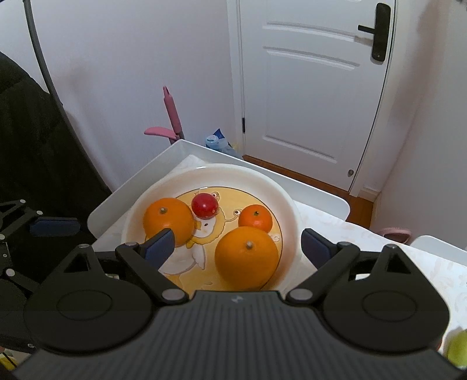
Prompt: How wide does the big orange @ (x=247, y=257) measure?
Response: Roughly 5.9 centimetres

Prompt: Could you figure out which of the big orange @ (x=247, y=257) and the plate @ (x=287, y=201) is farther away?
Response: The plate

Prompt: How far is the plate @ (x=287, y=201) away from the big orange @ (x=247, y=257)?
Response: Roughly 9.2 centimetres

